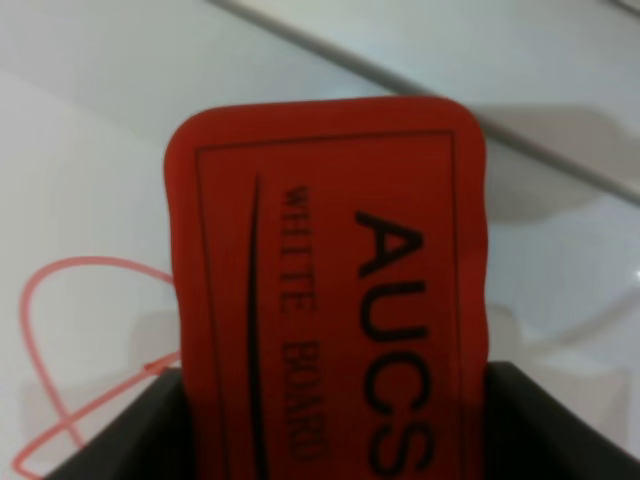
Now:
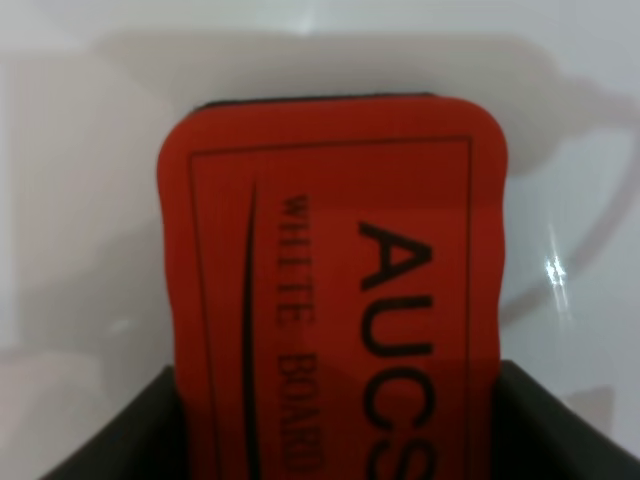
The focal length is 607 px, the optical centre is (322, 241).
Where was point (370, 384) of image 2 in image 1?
moved
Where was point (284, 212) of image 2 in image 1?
moved
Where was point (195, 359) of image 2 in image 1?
moved
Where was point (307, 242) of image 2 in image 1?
moved
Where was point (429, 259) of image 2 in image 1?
moved
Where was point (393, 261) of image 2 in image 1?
moved
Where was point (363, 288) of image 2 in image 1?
moved
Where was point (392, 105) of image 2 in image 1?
moved
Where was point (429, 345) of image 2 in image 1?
moved
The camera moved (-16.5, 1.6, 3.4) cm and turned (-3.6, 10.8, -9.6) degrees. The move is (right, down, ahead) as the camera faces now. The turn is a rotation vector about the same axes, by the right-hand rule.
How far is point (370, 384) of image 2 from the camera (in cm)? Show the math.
Match in image 1: it moved, so can't triangulate
Depth by eye ~ 9.7 cm
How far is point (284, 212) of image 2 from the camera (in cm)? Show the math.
Match in image 1: it moved, so can't triangulate
Depth by eye ~ 9.2 cm
